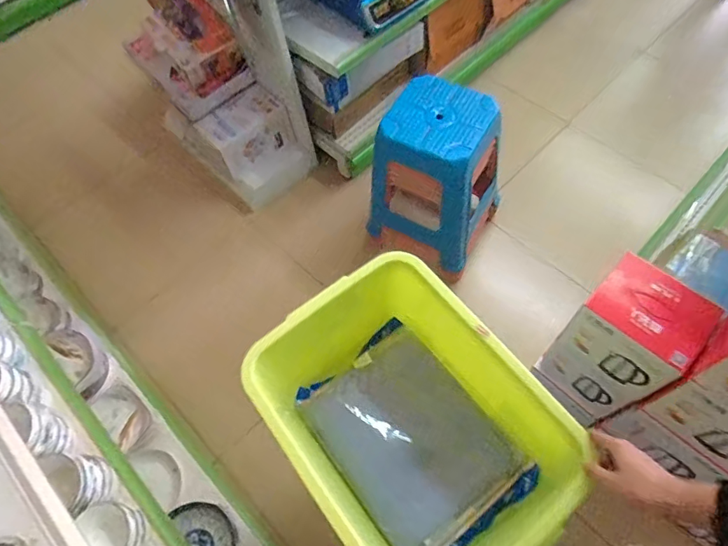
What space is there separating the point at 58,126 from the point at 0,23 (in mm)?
453

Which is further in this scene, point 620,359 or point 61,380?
point 61,380

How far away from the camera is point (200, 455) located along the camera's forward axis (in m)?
1.409

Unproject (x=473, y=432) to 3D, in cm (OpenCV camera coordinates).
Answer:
(21.7, 31.3, 93.2)

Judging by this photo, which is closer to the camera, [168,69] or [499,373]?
[499,373]

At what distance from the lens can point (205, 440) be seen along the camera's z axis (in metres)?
1.519

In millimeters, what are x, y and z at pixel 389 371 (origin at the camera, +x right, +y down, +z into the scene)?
(54, 207, 1002)

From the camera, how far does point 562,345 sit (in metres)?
1.099

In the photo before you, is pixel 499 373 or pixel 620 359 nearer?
pixel 499 373

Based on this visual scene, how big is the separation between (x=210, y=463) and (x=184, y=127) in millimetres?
1163

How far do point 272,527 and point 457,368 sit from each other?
81.0cm

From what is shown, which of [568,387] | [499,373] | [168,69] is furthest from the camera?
[168,69]

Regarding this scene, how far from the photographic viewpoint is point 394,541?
875mm

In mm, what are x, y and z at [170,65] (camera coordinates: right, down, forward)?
(-646, -700, 1670)

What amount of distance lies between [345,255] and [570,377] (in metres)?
0.853

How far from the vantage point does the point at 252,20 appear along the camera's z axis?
152.2 cm

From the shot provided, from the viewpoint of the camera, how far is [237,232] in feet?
6.458

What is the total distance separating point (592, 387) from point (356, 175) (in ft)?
3.936

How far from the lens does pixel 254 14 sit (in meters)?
1.502

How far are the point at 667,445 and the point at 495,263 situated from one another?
967 millimetres

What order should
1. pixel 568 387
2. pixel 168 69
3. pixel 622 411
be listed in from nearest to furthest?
pixel 622 411 < pixel 568 387 < pixel 168 69

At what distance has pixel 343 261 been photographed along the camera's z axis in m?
1.708

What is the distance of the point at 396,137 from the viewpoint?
4.193 feet
